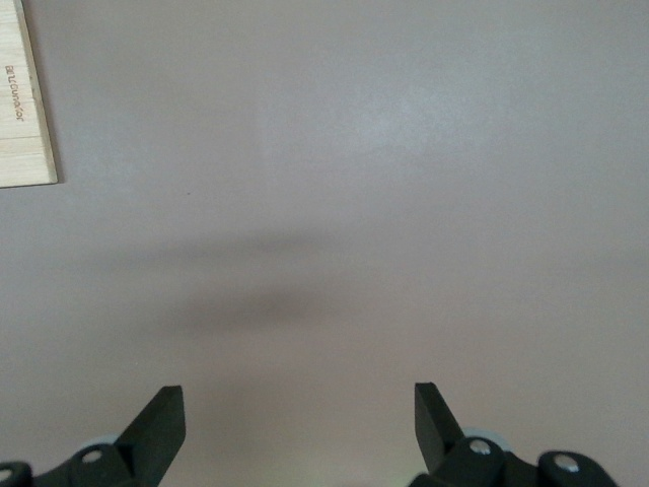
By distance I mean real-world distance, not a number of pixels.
d(pixel (193,255), pixel (299,294)) - 6.5 in
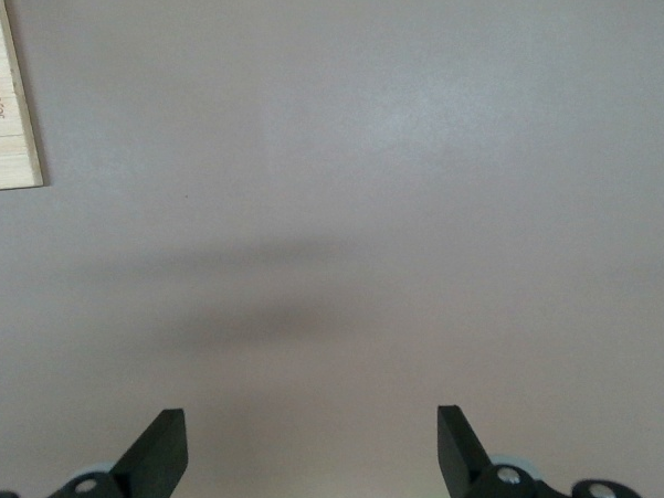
d(pixel (33,332), pixel (203,24)) - 18.7 in
